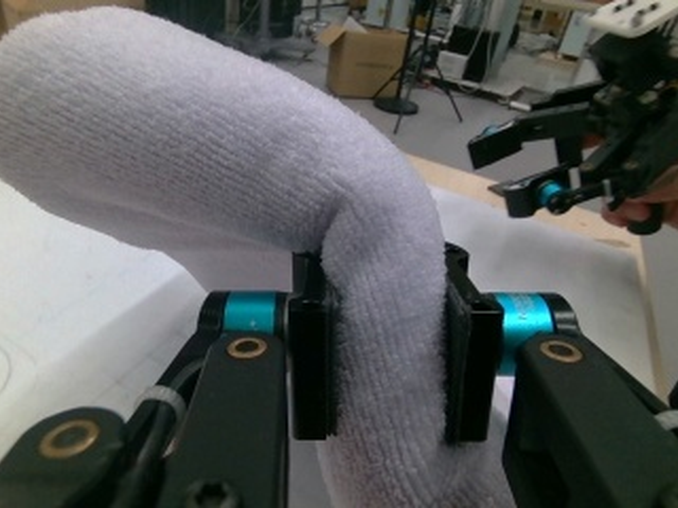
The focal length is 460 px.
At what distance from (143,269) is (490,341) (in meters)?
0.25

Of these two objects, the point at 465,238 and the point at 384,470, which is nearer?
the point at 384,470

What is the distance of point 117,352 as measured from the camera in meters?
0.22

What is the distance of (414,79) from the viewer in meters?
2.85

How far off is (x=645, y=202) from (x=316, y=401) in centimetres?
31.5

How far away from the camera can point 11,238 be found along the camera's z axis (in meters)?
0.28

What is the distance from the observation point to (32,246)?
0.28 m

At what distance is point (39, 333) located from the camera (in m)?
0.23

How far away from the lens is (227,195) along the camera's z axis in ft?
0.28

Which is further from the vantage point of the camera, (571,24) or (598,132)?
(571,24)

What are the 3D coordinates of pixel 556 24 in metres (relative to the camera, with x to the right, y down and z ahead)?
(1.964, -2.083, 4.162)

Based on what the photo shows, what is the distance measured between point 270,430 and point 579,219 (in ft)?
1.48

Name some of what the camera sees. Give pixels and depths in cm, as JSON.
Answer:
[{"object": "towel", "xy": [200, 138], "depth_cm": 8.2}]

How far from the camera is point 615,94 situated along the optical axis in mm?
295

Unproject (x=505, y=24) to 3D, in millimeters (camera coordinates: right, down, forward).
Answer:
(1124, -1557, 3109)

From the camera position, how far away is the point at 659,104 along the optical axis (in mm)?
277

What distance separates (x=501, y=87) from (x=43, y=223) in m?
3.48

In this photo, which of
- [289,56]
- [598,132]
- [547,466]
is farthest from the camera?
[289,56]
